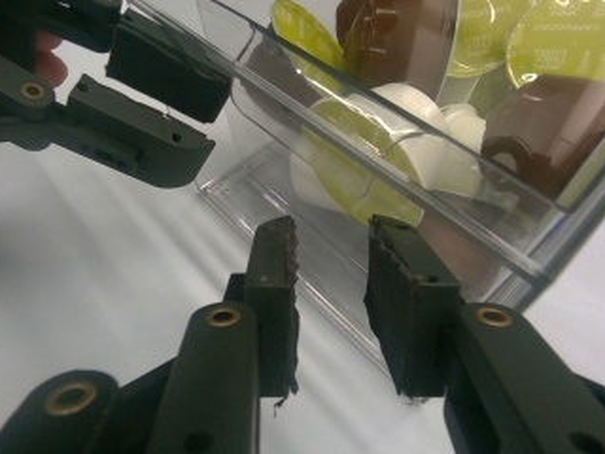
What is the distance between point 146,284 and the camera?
0.200 meters

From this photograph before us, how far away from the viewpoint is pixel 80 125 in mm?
110

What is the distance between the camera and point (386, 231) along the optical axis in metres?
0.097

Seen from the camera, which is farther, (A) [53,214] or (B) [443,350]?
(A) [53,214]

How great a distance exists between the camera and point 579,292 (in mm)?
190

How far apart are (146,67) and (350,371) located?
0.471 ft

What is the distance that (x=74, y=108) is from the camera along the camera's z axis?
10.7cm

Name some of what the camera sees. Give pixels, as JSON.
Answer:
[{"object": "clear wall", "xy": [464, 227]}, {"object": "white capsule", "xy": [424, 142]}]

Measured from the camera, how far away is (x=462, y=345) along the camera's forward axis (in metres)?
0.070

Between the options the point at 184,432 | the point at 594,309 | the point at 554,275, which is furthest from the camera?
the point at 594,309

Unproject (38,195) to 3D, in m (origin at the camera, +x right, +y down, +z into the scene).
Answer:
(-0.154, -0.018, 0.235)

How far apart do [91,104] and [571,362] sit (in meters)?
0.202

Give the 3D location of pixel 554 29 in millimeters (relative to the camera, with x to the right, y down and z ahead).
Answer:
(100, -79, 164)

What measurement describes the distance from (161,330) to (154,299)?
0.054 feet

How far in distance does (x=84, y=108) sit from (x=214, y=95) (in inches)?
1.99

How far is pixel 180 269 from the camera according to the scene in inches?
8.03

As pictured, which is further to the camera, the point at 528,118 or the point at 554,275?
the point at 528,118

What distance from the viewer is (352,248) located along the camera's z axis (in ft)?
0.666
